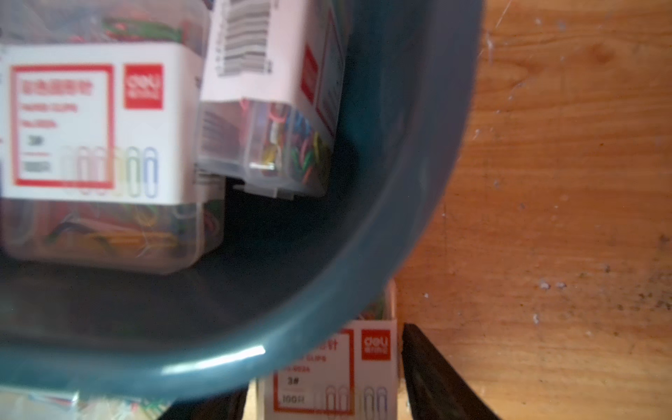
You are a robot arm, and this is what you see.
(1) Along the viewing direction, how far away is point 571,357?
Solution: Roughly 10.3 centimetres.
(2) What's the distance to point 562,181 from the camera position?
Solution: Roughly 10.3 centimetres.
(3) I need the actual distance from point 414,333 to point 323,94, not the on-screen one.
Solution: Roughly 8.9 centimetres.
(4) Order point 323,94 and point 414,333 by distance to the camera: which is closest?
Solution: Point 323,94.
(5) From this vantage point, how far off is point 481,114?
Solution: Roughly 10.5 centimetres.
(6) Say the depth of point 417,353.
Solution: Roughly 8.5 centimetres.
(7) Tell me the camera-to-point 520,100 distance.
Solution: Roughly 10.4 centimetres.
